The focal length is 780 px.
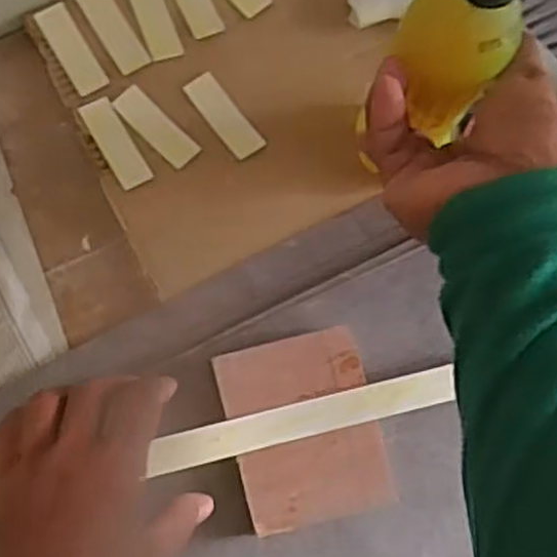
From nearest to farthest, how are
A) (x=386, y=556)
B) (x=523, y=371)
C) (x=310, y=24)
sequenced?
(x=523, y=371) → (x=386, y=556) → (x=310, y=24)

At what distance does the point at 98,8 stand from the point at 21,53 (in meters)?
0.064

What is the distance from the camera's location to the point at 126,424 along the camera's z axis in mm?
405

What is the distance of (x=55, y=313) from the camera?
0.536 metres

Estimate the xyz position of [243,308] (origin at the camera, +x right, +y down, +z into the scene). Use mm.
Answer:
(-24, 21, 540)

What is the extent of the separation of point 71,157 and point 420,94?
0.245 meters

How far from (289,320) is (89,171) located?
0.575ft

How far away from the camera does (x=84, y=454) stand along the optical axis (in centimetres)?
38.9

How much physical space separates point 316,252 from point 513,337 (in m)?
0.224

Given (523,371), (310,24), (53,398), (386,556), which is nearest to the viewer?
(523,371)

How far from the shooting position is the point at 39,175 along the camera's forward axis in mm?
552

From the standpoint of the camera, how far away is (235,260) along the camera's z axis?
55.2 cm

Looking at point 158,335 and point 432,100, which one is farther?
point 158,335

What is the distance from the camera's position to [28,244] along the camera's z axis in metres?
0.543

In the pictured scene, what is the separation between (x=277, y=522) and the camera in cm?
48.2

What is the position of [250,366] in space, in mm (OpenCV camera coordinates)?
(-18, 57, 502)

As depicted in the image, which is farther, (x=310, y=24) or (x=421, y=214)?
(x=310, y=24)

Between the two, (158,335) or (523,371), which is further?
(158,335)

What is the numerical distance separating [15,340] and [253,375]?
16.9 centimetres

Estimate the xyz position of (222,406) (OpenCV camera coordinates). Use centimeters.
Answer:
(-3.7, 8.3, 50.4)

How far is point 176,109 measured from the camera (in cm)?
56.3

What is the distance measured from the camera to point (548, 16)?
59.0cm

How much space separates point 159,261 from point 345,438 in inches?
6.95
